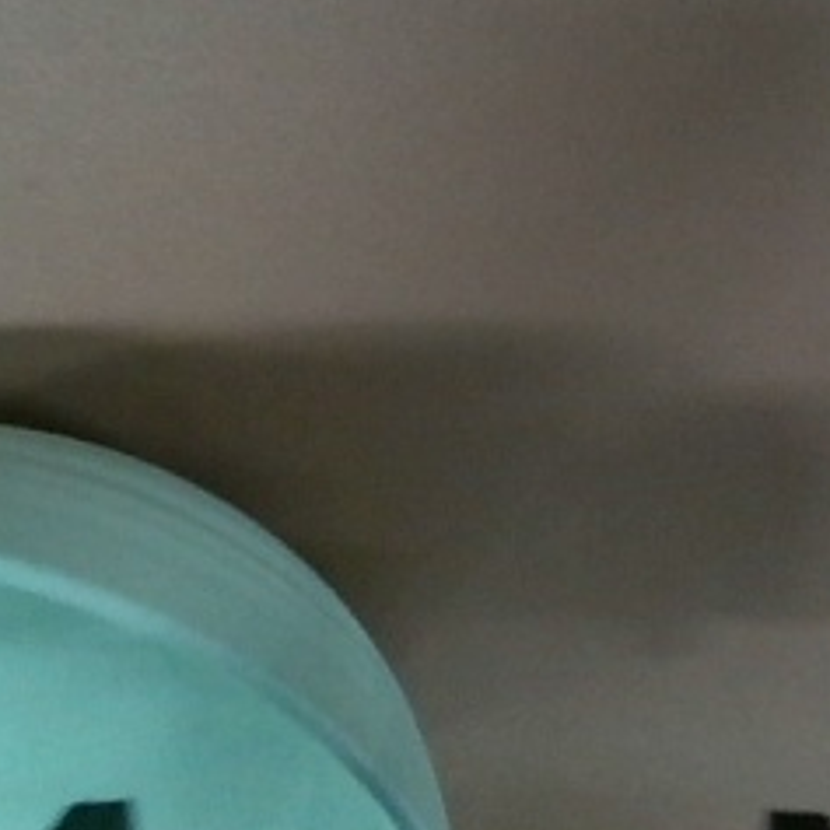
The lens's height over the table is 16.4 cm.
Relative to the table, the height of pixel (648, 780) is 0.0 cm.
